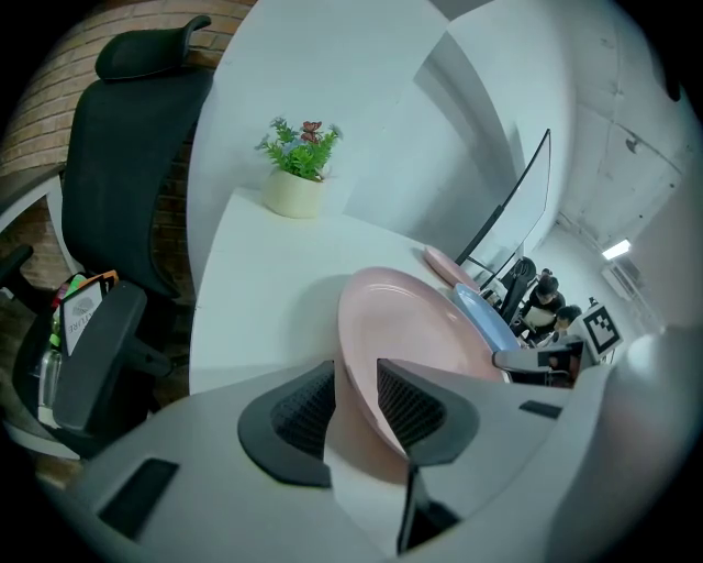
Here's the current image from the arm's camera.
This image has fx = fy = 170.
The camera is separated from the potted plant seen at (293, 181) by 10.2 inches.
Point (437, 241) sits 44.4 inches from the camera.
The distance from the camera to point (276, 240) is 8.8 inches.
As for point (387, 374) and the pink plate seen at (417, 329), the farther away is the pink plate seen at (417, 329).
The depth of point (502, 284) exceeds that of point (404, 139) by 59.1 inches.
